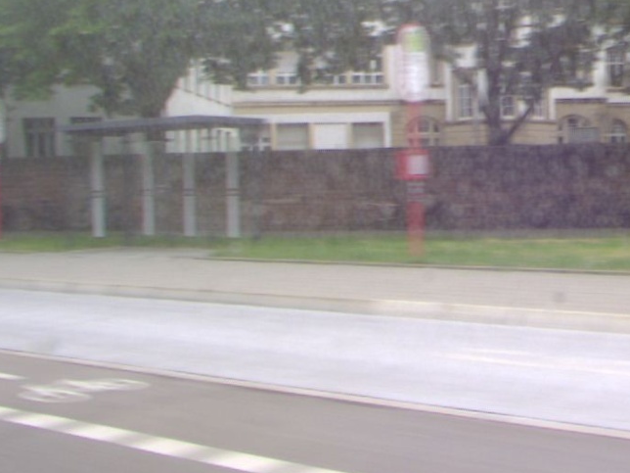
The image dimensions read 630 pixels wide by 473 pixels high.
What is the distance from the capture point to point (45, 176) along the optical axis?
32.2 m

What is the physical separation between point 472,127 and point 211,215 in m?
28.4

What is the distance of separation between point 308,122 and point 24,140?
18.6 meters

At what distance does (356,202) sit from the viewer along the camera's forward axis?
28145mm

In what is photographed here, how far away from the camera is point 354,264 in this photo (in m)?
15.6

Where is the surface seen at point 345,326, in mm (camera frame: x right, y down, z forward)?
(377, 967, 10917)

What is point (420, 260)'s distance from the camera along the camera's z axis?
1483 cm

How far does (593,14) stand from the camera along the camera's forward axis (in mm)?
20010

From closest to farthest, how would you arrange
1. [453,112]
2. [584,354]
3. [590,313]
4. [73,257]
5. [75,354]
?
[584,354] → [590,313] → [75,354] → [73,257] → [453,112]

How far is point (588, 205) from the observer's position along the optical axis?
25820mm

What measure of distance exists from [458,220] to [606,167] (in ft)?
14.5

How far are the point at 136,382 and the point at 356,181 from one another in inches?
781

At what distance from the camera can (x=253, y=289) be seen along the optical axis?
13.4m

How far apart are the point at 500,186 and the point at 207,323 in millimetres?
16308

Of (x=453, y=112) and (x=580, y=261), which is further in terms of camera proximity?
(x=453, y=112)

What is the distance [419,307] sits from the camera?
437 inches

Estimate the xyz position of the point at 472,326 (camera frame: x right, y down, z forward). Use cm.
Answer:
(169, 94, 1025)

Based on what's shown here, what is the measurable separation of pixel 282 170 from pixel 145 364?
1961 cm

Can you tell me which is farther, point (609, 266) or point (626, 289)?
point (609, 266)

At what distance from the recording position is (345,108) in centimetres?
5923

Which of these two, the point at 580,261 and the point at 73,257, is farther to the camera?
the point at 73,257

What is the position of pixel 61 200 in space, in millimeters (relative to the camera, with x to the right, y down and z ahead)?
(-7543, -1094, 32031)

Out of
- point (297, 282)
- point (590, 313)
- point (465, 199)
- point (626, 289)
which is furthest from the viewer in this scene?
point (465, 199)
